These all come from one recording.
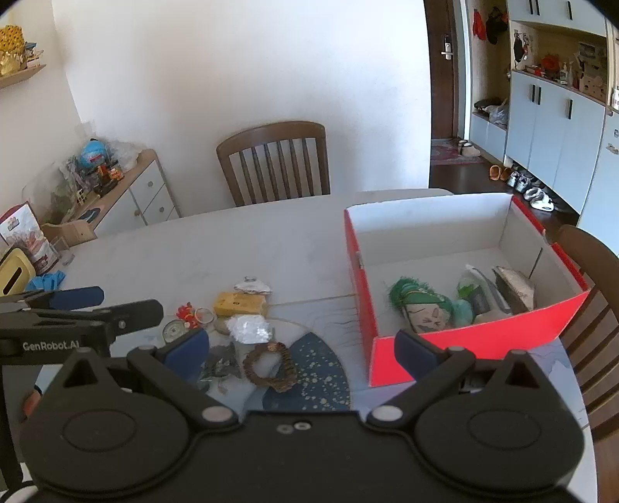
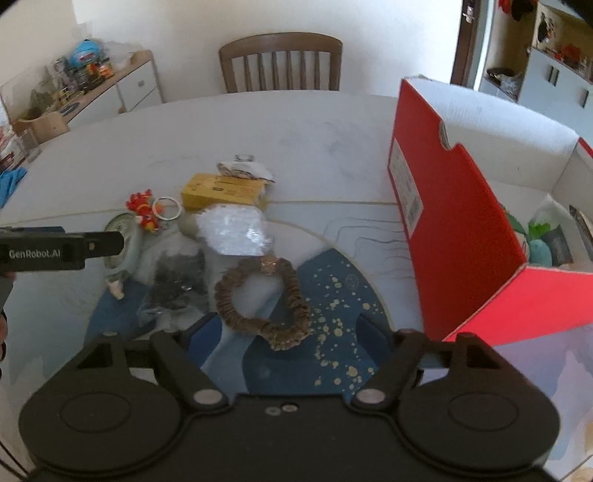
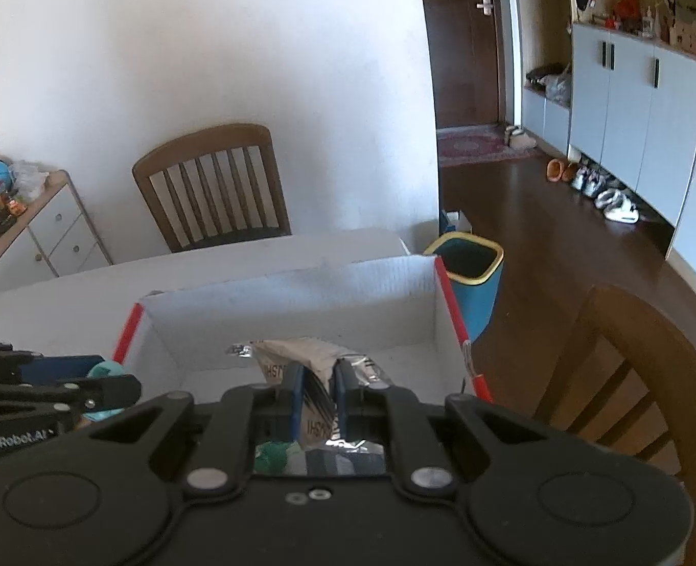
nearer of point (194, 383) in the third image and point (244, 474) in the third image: Point (244, 474) in the third image.
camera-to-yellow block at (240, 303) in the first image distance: 38.8 centimeters.
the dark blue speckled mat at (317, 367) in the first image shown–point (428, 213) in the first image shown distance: 26.3 centimeters.
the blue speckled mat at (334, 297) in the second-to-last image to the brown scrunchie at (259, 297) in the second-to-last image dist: 5.4 centimeters.
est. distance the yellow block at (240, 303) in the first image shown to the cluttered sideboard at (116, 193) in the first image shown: 84.0 centimeters.
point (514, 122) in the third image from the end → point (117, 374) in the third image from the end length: 268.1 centimeters.
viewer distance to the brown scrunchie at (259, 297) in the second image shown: 19.9 centimeters.
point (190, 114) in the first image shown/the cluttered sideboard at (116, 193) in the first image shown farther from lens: Point (190, 114) in the first image shown.
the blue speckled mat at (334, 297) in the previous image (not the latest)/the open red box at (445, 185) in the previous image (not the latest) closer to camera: The open red box.
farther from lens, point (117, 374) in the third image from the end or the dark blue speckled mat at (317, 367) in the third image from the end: The dark blue speckled mat at (317, 367) in the third image from the end.
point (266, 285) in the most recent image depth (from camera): 31.9 centimeters.
